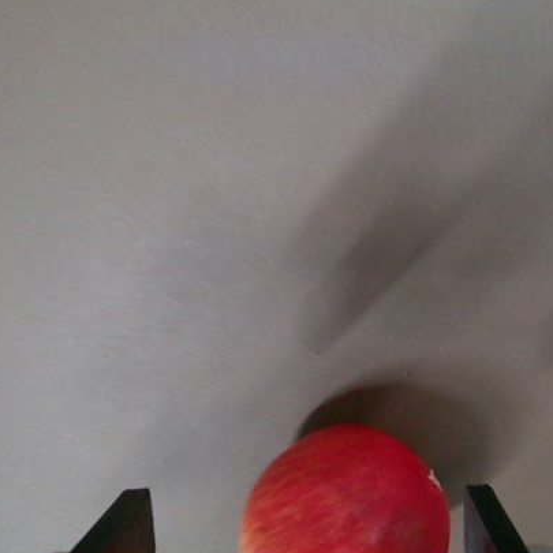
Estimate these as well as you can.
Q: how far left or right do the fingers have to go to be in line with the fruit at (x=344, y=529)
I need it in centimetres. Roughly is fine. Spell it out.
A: Right by one centimetre
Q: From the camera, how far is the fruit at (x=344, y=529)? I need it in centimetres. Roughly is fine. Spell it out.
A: Sixteen centimetres
